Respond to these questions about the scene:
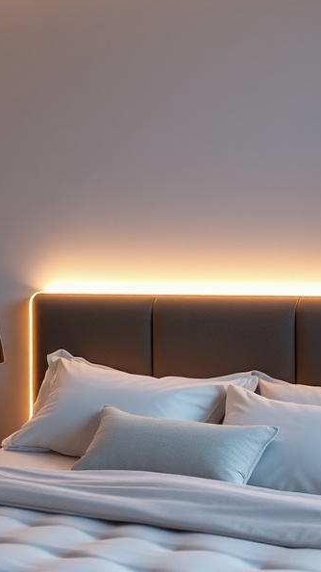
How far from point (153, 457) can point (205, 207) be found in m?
1.22

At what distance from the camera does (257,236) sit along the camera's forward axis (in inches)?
129

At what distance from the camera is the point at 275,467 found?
8.04 ft

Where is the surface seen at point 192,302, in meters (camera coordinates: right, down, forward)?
(0.13, 0.07, 3.26)

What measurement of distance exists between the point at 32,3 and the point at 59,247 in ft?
3.60

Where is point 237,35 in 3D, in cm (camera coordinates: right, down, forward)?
(30, -98, 329)

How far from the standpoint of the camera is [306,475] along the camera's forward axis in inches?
94.1

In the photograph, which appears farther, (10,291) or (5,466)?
(10,291)

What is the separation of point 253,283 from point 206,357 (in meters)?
0.35

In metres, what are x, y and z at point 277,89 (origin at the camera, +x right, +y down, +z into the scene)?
(0.45, -0.75, 3.22)

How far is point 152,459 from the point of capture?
2.51 metres

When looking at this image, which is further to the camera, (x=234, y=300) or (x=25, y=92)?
(x=25, y=92)

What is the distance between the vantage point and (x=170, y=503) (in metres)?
2.15

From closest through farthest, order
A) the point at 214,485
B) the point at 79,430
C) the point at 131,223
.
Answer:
1. the point at 214,485
2. the point at 79,430
3. the point at 131,223

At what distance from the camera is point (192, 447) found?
2.48 meters

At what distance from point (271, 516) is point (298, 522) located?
7 centimetres

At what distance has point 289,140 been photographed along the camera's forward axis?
3208 mm

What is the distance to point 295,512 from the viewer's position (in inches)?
80.8

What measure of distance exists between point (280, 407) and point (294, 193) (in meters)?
0.93

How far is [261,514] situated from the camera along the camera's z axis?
2.07 metres

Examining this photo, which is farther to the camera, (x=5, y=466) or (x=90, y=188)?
(x=90, y=188)

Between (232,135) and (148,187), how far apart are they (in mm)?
419

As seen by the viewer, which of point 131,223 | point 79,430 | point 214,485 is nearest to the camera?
point 214,485
